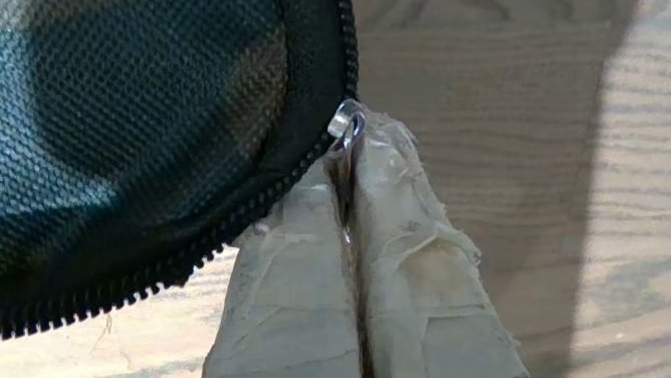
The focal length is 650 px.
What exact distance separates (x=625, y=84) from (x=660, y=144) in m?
0.043

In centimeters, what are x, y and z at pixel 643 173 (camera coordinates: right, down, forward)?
(15.6, -0.8, 34.1)

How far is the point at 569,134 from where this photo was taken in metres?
0.320

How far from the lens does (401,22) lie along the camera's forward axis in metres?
0.273

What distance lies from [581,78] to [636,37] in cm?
3.0

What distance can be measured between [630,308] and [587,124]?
0.430 ft

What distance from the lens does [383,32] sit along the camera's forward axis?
27.3 centimetres

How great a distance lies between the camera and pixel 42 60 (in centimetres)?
19.1

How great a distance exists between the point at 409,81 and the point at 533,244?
0.399 feet

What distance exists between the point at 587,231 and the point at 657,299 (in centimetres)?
7.6

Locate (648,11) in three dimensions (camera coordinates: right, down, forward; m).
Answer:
(0.140, -0.080, 0.297)

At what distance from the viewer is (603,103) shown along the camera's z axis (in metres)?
0.315

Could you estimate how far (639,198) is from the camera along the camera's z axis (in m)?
0.348

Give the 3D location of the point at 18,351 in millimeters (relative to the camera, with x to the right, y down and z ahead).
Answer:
(-151, 78, 298)

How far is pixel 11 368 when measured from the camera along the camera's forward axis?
0.990 ft

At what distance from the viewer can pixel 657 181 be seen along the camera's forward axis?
345 millimetres

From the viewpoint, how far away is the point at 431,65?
0.937ft
